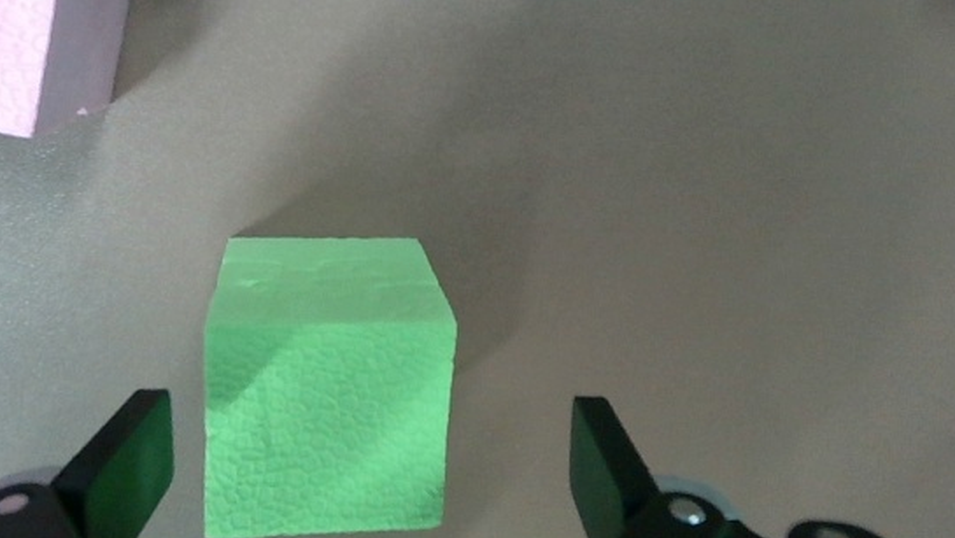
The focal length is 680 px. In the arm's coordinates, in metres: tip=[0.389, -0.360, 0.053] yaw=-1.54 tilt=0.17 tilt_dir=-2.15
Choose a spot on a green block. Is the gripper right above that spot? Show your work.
Green block: at (326, 386)
Where the gripper would land: (372, 430)
Gap right in the picture ≈ -0.011 m
Gap up in the picture ≈ 0.014 m
Picture right, in the arm's axes = (cos(yaw), sin(yaw)) = (cos(-1.54), sin(-1.54)) = (0.031, -1.000)
Picture up, in the arm's axes = (-sin(yaw), cos(yaw)) = (1.000, 0.031)
Move = gap right × picture right + gap up × picture up = -0.011 × (0.031, -1.000) + 0.014 × (1.000, 0.031) = (0.014, 0.011) m
Goal = tip + move = (0.389, -0.360) + (0.014, 0.011) = (0.403, -0.349) m
Length of the move = √(0.014² + 0.011²) = 0.018 m
Lined up (within 0.02 m)? 0.018 < 0.02, so yes
